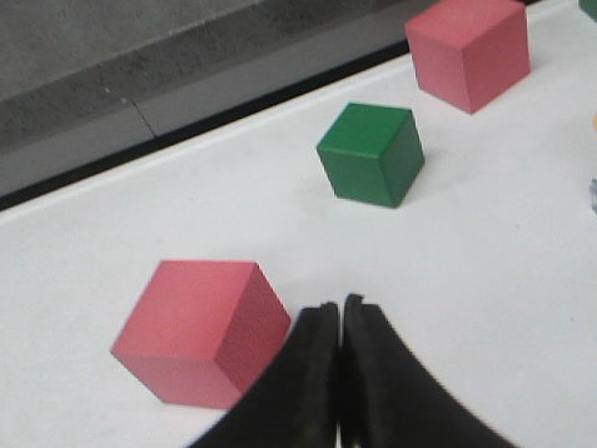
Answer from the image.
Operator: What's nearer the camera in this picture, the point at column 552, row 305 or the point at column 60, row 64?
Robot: The point at column 552, row 305
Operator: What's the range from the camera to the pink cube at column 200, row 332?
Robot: 30.9 cm
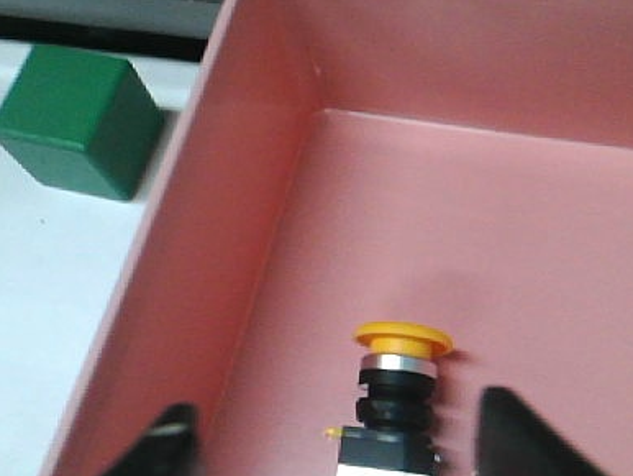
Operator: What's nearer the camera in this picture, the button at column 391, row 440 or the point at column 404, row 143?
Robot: The button at column 391, row 440
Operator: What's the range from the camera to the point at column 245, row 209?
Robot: 32.3 cm
